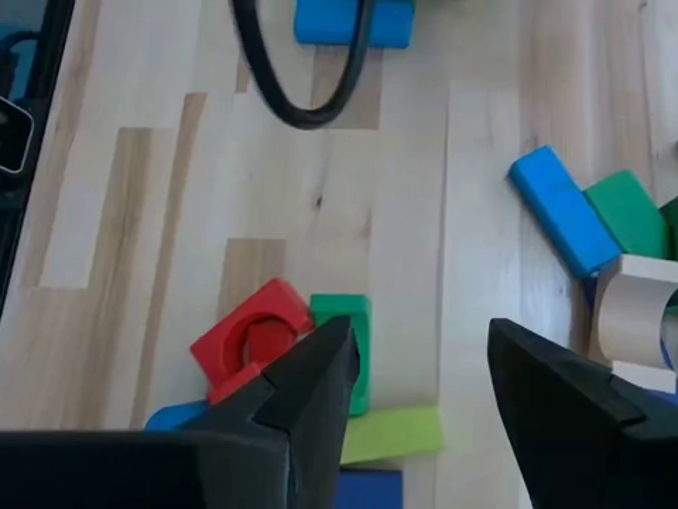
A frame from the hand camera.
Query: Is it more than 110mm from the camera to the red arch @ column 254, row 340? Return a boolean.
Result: True
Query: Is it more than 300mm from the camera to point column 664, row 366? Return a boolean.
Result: False
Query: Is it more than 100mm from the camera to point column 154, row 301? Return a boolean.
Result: True
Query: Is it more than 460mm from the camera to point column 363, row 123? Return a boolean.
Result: False
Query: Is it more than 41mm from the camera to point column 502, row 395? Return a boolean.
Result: True
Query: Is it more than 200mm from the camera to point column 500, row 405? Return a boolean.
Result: False
